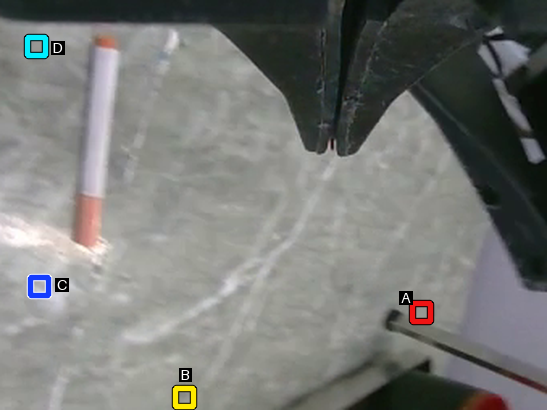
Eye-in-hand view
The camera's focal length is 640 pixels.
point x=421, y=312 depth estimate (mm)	690
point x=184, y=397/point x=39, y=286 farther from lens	point x=184, y=397
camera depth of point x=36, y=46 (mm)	348
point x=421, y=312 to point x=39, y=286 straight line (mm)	441
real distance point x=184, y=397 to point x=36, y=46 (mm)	264
